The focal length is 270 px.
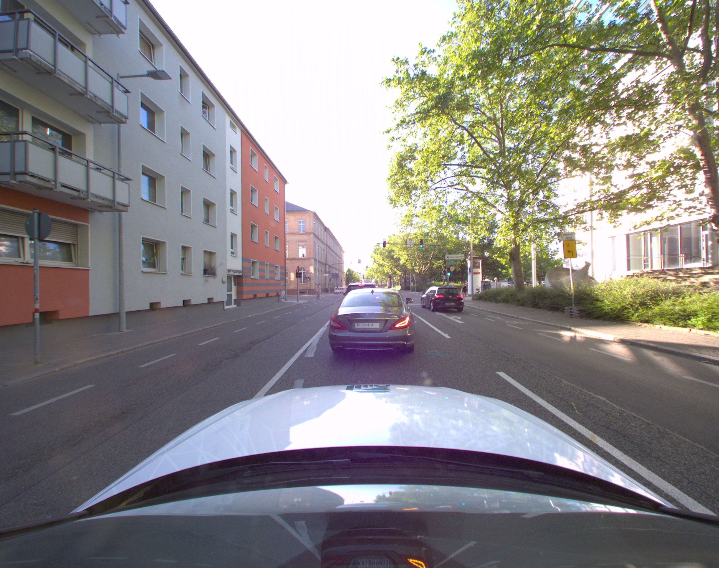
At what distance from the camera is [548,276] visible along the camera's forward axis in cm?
1415

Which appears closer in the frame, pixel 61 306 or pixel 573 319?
pixel 61 306

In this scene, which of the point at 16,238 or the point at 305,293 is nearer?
the point at 16,238

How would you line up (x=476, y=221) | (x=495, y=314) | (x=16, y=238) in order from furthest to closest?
(x=476, y=221) > (x=495, y=314) > (x=16, y=238)

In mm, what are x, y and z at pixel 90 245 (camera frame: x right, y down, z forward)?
(-8453, -1121, 8289)

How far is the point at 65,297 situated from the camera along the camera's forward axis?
298 inches

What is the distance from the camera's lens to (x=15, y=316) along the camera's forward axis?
256 inches

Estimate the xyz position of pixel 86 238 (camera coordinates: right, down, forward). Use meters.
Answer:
(-8.54, -1.35, 8.26)

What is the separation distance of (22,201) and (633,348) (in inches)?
601

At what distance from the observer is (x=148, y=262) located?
10967 millimetres

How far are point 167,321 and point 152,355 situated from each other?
5.97 meters

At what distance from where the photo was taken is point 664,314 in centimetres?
799

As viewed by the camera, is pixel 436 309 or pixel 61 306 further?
pixel 436 309

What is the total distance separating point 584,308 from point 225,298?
17.8 m

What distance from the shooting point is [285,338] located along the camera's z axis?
808 cm

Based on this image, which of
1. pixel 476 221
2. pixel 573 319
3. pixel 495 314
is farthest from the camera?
pixel 476 221

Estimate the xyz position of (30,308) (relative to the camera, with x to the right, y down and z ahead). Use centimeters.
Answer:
(-842, 65, 678)

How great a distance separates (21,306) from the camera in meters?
6.62

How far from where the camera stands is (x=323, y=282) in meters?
54.2

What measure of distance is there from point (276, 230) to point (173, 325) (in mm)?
16062

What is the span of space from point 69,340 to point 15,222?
3.27m

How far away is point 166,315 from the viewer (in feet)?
37.9

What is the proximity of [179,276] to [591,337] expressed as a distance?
1562cm
